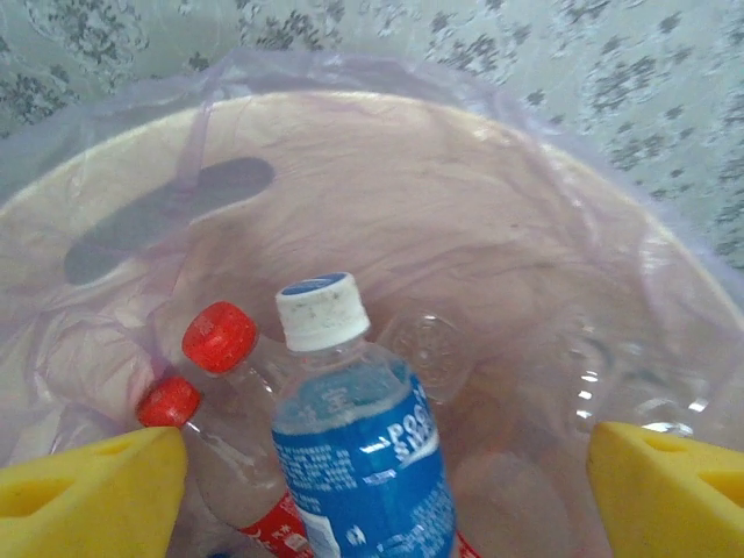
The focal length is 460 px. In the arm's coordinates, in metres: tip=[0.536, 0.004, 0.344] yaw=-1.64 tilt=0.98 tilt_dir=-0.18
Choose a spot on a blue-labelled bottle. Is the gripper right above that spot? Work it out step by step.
Blue-labelled bottle: pixel (360, 453)
Going straight down, the gripper lands at: (351, 484)
Error right in the image ≈ 0.002 m
Error up in the image ≈ 0.008 m
Image right, in the arm's axes = (cos(yaw), sin(yaw)) = (cos(-1.64), sin(-1.64)) = (-0.069, -0.998)
Image up, in the arm's axes = (-sin(yaw), cos(yaw)) = (0.998, -0.069)
Move = error right × image right + error up × image up = 0.002 × (-0.069, -0.998) + 0.008 × (0.998, -0.069) = (0.008, -0.003) m
New position = tip + move = (0.536, 0.004) + (0.008, -0.003) = (0.544, 0.001) m
Length of the move = √(0.008² + (-0.003)²) = 0.009 m
Lined up (within 0.02 m)? 0.009 < 0.02, so yes
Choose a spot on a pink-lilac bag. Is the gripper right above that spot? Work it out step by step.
Pink-lilac bag: pixel (487, 234)
Going straight down, the gripper lands at: (351, 484)
Error right in the image ≈ 0.063 m
Error up in the image ≈ 0.111 m
Image right, in the arm's axes = (cos(yaw), sin(yaw)) = (cos(-1.64), sin(-1.64)) = (-0.069, -0.998)
Image up, in the arm's axes = (-sin(yaw), cos(yaw)) = (0.998, -0.069)
Move = error right × image right + error up × image up = 0.063 × (-0.069, -0.998) + 0.111 × (0.998, -0.069) = (0.106, -0.071) m
New position = tip + move = (0.536, 0.004) + (0.106, -0.071) = (0.642, -0.067) m
Length of the move = √(0.106² + (-0.071)²) = 0.128 m
Lined up (within 0.02 m)? 0.128 ≥ 0.02, so no
